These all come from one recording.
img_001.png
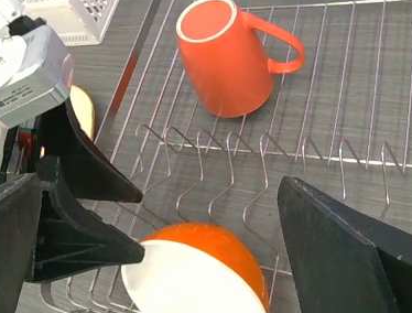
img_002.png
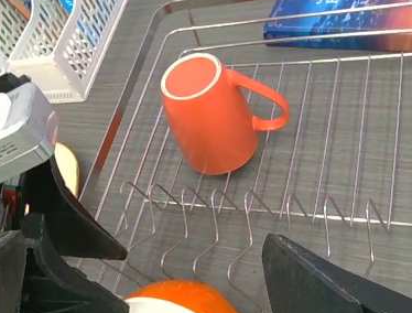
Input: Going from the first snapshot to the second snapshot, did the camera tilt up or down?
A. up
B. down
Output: A. up
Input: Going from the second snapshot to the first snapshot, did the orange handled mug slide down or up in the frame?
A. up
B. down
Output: A. up
